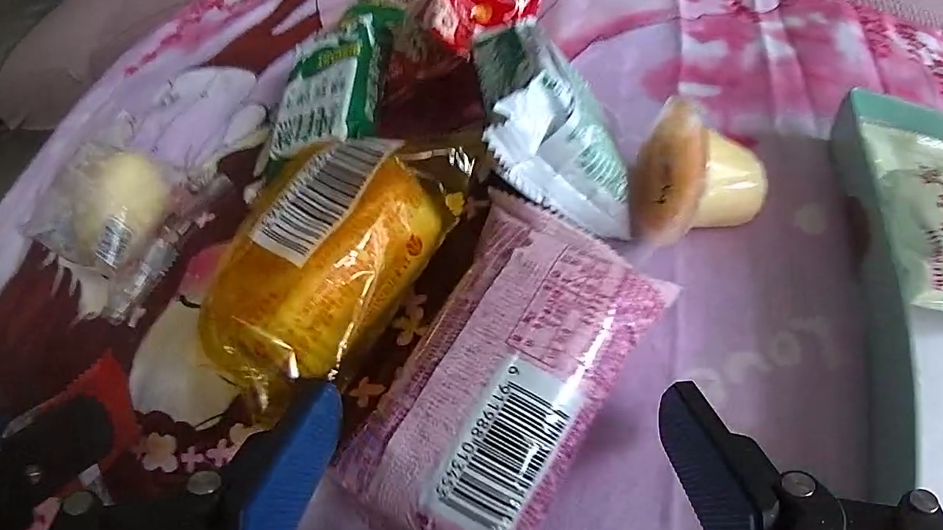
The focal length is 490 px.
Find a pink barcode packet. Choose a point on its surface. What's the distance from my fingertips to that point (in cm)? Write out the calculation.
Where the fingertips would meet: pixel (500, 384), depth: about 12.9 cm
Pink barcode packet: pixel (512, 358), depth: about 10.8 cm
Ahead = object depth - fingertip depth = 10.8 - 12.9 = -2.1 cm
Right of the fingertips: about 0.2 cm
Down from the fingertips: about -1.2 cm
Straight-line distance = sqrt(ahead^2 + right^2 + down^2) = sqrt((-2.1)^2 + 0.2^2 + (-1.2)^2) = 2.4 cm
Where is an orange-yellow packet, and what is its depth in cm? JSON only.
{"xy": [331, 264], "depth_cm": 12.4}
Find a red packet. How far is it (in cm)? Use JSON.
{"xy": [480, 12], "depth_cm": 18.1}
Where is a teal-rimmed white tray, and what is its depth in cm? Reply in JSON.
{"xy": [874, 185], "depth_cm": 12.2}
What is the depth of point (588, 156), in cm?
13.6
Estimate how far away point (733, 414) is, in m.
0.119
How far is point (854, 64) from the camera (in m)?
0.191
